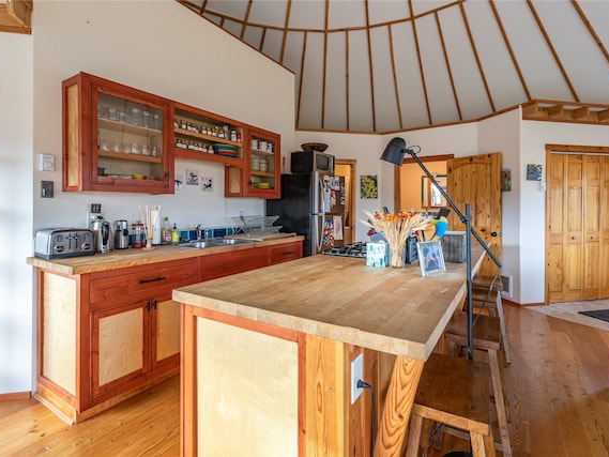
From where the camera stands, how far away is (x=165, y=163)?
2652mm

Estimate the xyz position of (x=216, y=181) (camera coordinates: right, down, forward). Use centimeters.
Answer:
(-91, -49, 349)

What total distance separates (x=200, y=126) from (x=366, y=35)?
3.26 m

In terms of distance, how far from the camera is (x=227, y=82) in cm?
360

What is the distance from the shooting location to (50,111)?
2173 mm

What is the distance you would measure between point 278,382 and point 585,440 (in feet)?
6.04

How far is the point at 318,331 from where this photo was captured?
0.93 meters

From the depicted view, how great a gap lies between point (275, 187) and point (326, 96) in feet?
8.47

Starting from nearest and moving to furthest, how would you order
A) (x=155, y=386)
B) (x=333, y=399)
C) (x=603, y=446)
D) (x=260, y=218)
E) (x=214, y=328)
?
1. (x=333, y=399)
2. (x=214, y=328)
3. (x=603, y=446)
4. (x=155, y=386)
5. (x=260, y=218)

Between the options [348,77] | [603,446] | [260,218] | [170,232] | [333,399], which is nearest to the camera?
[333,399]

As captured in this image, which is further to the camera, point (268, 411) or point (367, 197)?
point (367, 197)

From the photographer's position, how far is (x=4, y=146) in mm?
2060

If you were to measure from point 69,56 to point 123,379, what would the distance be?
2.16 meters

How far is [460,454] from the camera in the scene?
166 centimetres

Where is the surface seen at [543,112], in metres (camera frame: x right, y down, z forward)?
(2.97, -1.44, 4.27)

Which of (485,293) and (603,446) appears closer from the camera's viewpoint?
(603,446)

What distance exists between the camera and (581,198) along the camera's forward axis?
452 centimetres

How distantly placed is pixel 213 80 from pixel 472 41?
3558mm

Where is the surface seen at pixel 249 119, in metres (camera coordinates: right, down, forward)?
(-0.64, -1.27, 3.93)

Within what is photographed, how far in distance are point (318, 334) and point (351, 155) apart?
5.05 meters

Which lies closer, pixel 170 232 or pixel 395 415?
pixel 395 415

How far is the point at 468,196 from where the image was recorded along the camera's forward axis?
491cm

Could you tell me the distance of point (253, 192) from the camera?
3.61 meters
